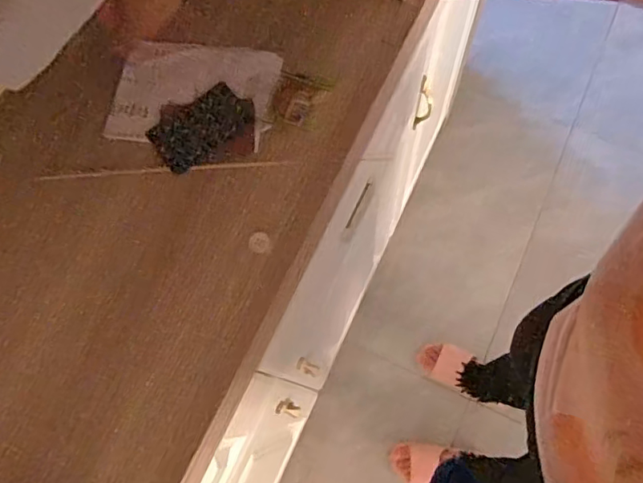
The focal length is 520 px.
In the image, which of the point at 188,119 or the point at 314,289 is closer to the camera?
the point at 188,119

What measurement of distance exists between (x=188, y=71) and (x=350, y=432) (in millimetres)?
1112

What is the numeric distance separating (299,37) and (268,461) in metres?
1.06

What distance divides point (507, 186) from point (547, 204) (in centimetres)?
12.9

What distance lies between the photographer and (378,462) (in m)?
1.35

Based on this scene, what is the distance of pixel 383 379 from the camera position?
140.8 cm

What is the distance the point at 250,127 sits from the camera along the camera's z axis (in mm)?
470

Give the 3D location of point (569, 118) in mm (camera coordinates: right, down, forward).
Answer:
(707, -351, 1466)

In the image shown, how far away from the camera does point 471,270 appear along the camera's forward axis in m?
1.50

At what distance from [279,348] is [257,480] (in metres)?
0.33

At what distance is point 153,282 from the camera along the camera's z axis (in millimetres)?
470

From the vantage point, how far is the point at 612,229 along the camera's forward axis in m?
1.50

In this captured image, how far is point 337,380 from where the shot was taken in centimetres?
139.4

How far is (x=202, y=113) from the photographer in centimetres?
47.9

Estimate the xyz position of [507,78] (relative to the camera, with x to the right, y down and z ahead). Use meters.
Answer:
(0.520, -0.457, 1.442)

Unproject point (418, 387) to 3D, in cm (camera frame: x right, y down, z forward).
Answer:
(26.1, 39.2, 141.0)

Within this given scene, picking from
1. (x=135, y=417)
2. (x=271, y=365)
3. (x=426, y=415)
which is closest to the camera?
(x=135, y=417)

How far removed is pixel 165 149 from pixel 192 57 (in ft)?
0.32

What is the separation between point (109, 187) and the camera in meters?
0.47

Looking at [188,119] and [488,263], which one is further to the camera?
[488,263]

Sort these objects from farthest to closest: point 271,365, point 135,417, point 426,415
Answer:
point 426,415, point 271,365, point 135,417

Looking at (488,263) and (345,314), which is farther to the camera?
(488,263)

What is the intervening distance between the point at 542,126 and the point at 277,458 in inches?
45.34
